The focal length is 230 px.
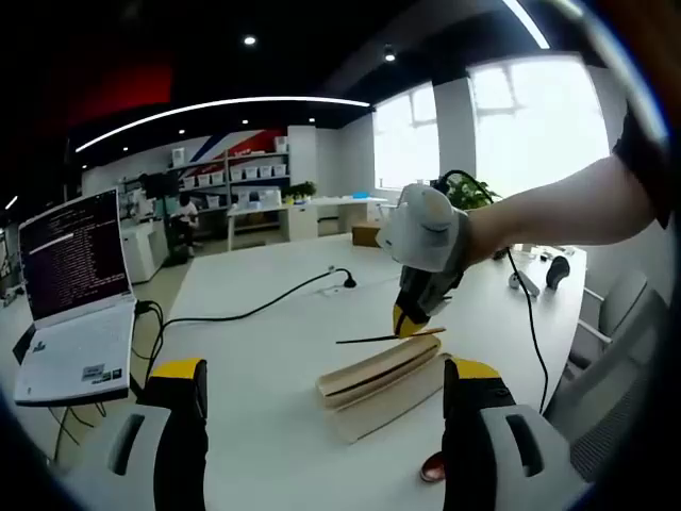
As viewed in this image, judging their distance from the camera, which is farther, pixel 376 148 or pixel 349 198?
pixel 376 148

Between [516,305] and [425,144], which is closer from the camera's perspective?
[516,305]

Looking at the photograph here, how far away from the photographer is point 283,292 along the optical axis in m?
0.645

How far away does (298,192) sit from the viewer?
11.756 ft

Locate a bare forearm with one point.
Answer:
(554, 217)

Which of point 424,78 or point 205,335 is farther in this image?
point 424,78

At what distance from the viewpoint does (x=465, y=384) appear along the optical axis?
0.072m

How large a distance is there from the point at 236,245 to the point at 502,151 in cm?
447.7

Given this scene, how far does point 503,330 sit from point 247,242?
437.2cm

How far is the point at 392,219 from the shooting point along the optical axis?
0.211m

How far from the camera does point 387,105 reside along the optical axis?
3.841 metres

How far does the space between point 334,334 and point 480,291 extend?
0.470 meters

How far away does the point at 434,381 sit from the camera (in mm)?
309

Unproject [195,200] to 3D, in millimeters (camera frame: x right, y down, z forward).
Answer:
(-3604, -1507, 4836)

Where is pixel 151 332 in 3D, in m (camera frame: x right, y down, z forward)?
(-1.782, 0.707, 1.550)

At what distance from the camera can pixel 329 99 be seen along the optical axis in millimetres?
4023

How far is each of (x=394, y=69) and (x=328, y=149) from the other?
3476 mm

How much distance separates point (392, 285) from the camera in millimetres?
658
